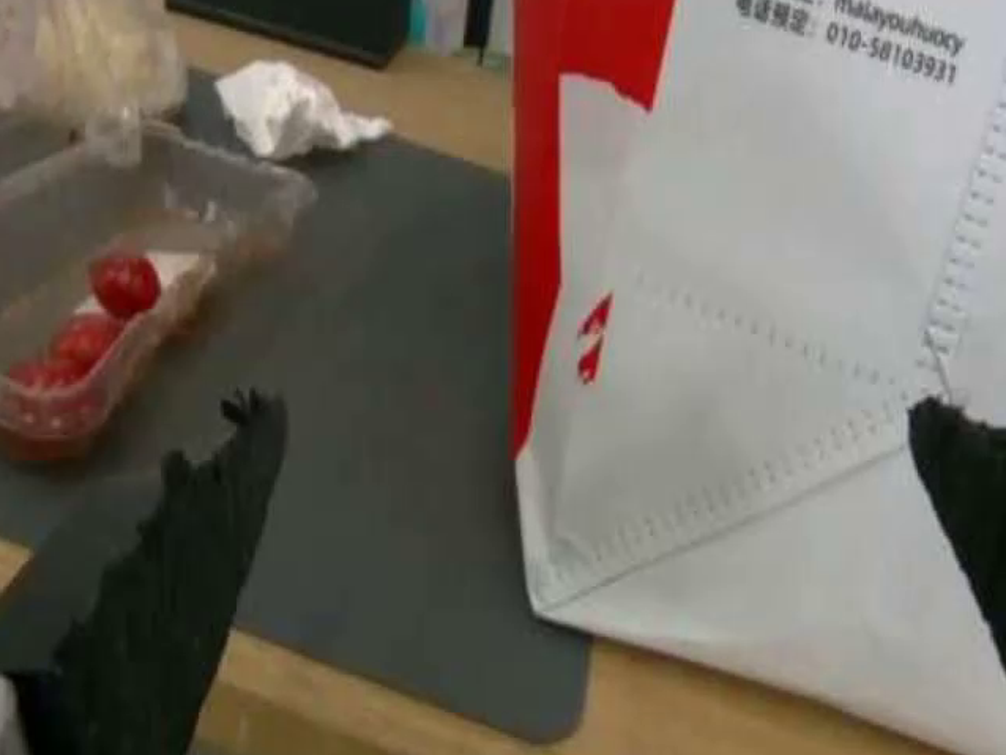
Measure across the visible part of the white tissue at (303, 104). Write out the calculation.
True span ≈ 5.2 cm
Endpoints: (298, 70), (310, 149)
Apparent span = √((310 − 298)² + (149 − 70)²) = 80 px
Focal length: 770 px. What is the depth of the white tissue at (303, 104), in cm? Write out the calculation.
Depth = focal length × true span / apparent span = 770 × 5.2 / 80 = 50.0 cm
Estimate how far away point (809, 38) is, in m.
0.191
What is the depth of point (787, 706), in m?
0.272
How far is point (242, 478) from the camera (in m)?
0.105
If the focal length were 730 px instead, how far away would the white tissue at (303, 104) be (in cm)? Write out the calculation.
Depth = focal length × true span / apparent span = 730 × 5.2 / 80 = 47.5 cm
